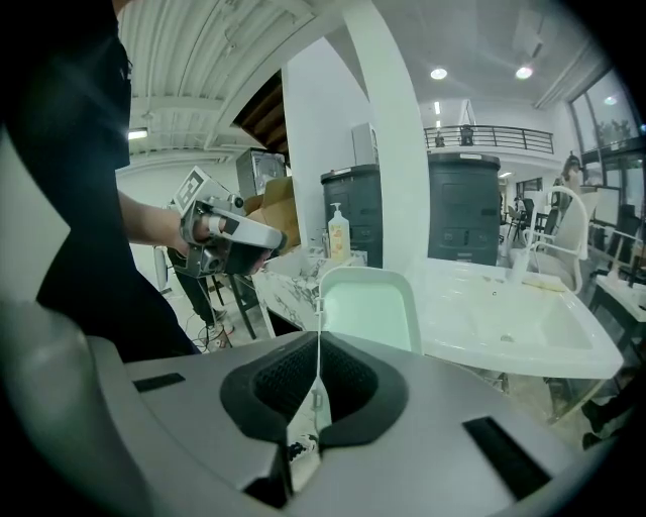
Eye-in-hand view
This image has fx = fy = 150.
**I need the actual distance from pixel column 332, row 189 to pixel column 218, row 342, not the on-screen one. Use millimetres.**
1601

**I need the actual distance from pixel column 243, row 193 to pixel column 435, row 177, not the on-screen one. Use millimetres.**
2230

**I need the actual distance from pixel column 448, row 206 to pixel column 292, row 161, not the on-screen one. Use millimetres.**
1265

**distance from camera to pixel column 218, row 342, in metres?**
1.046

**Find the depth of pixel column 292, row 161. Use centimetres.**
123.2

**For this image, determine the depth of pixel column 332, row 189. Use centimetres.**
116.2

